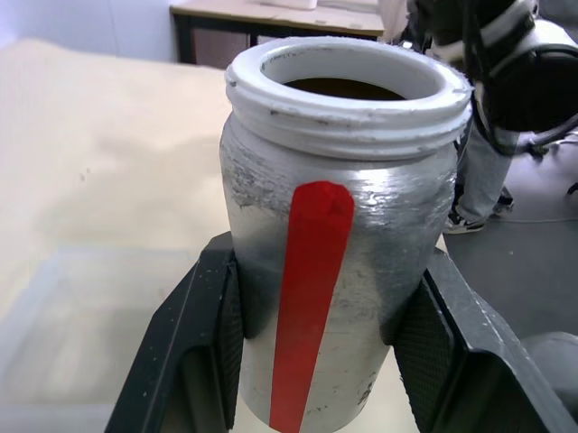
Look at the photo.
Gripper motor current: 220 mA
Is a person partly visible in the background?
Yes, at the right.
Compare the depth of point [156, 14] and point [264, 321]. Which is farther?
Point [156, 14].
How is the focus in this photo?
The foreground is fairly clear, while the background looks softer.
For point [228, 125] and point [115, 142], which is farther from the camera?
Point [115, 142].
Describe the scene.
Dark gripper fingers hold a silvery, open-topped container with a red strip on its side above a pale tabletop. A translucent tray-like object sits at the left. Behind are another table, a grey floor and part of a person standing at the right.
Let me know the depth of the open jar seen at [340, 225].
Approximately 0.057 m.
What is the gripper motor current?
220 mA
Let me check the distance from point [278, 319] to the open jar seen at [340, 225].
Approximately 0.026 m.
